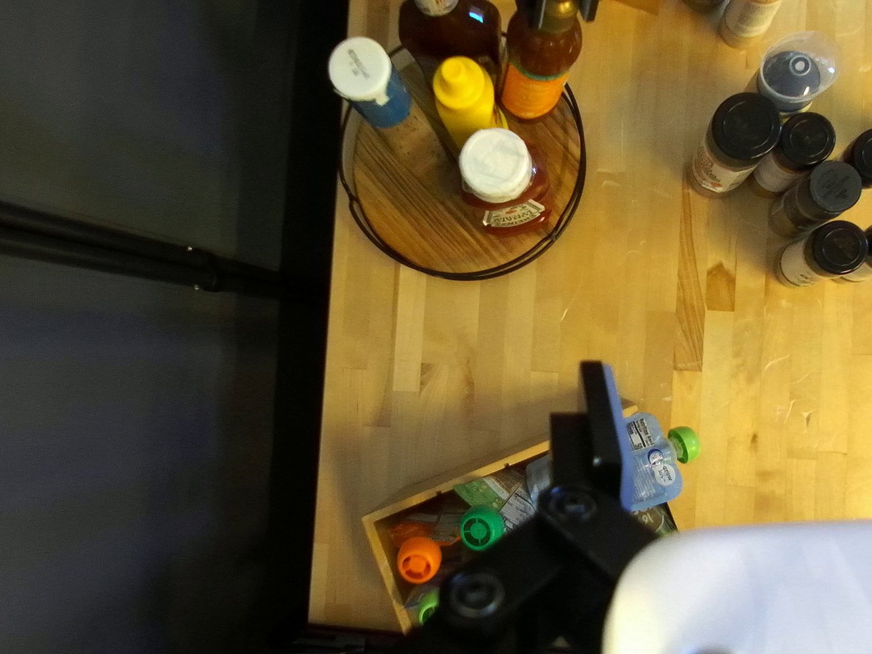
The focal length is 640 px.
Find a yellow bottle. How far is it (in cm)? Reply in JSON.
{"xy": [462, 82], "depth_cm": 48.1}
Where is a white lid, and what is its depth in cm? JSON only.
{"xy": [495, 153], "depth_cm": 47.5}
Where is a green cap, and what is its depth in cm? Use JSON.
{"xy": [482, 525], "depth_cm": 47.9}
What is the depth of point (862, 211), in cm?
61.8
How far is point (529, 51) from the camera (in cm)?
46.2
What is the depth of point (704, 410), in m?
0.63
